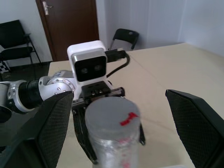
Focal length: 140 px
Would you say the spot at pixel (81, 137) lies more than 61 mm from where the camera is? Yep
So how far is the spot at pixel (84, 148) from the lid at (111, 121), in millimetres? About 52 mm, straight-line.
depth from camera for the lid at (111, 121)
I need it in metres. Roughly 0.108 m.
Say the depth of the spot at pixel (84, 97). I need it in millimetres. About 176 mm from the camera.
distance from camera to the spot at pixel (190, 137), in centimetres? 7.4 cm or so.
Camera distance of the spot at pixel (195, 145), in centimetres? Roughly 7.0 cm from the viewpoint.
